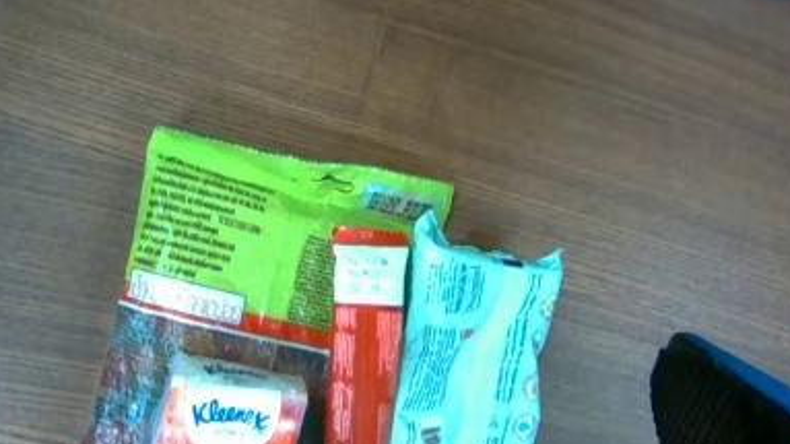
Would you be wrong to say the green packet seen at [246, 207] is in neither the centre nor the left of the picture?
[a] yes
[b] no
[a]
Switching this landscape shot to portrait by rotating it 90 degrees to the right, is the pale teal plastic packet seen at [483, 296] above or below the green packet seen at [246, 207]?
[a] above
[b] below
[b]
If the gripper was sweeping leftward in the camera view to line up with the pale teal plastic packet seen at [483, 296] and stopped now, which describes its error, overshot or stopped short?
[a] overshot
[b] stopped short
[a]
